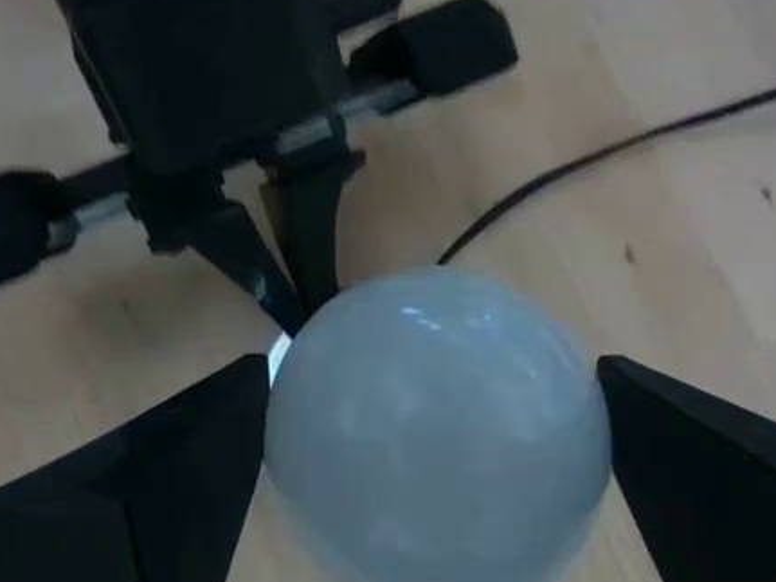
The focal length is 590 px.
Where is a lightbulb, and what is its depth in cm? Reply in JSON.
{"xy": [436, 418], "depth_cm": 8.9}
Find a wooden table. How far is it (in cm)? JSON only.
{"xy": [658, 20], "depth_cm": 27.7}
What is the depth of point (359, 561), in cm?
9.2
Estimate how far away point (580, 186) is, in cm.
25.8
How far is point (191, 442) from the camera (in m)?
0.07
